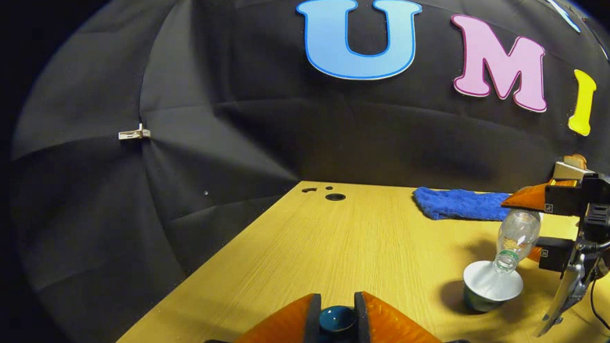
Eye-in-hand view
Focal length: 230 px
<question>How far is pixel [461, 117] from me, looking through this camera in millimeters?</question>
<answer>486mm.</answer>
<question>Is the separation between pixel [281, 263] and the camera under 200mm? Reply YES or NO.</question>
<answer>NO</answer>
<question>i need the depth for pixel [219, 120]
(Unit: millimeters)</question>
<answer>Depth: 641mm.</answer>
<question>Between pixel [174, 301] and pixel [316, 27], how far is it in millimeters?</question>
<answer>They're about 717mm apart.</answer>
